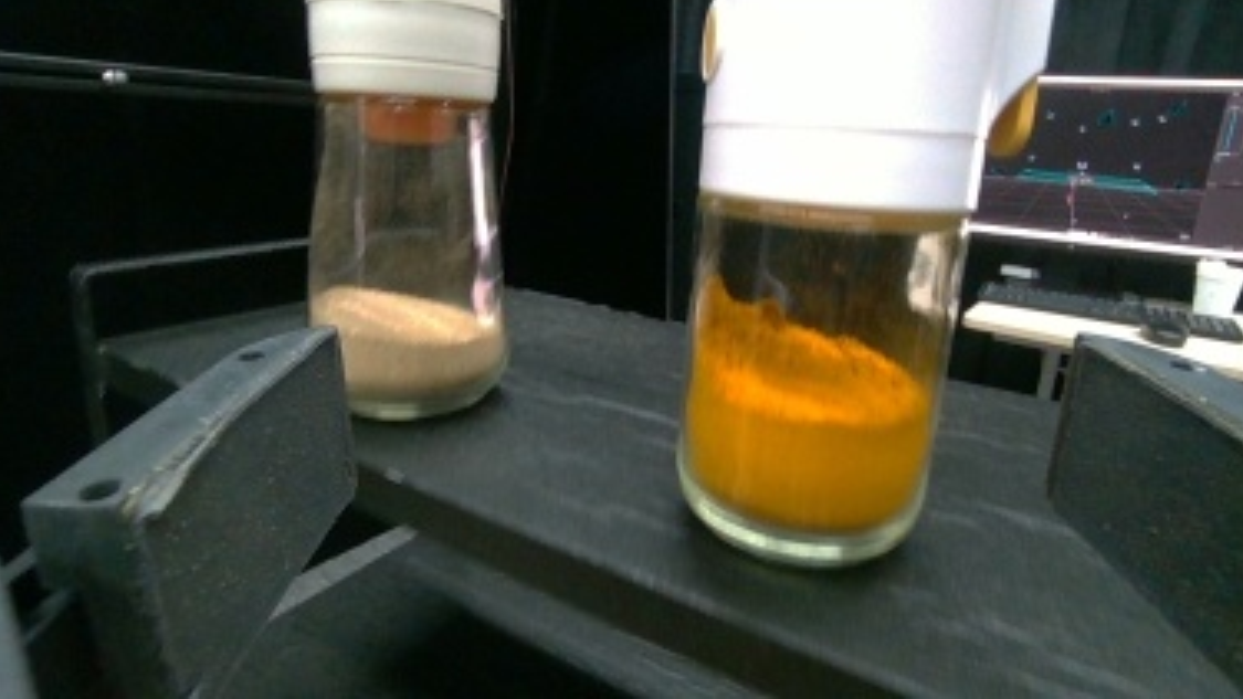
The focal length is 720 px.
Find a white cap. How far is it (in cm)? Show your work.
Position in the image: (402, 11)
Opposite edges: (310, 21), (498, 33)
Apparent size = √((498 − 310)² + (33 − 21)²) = 188 px
Real size ≈ 5.2 cm
Distance = focal length × real size ÷ apparent size = 720 × 5.2 ÷ 188 = 19.9 cm
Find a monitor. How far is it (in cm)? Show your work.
Position in the image: (1138, 177)
Opposite edges: (1125, 249), (1140, 80)
Apparent size = √((1140 − 1125)² + (249 − 80)²) = 170 px
Real size ≈ 38.6 cm
Distance = focal length × real size ÷ apparent size = 720 × 38.6 ÷ 170 = 163.5 cm
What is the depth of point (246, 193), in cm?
105.3
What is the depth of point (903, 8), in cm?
12.9
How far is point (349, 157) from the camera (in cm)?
20.4
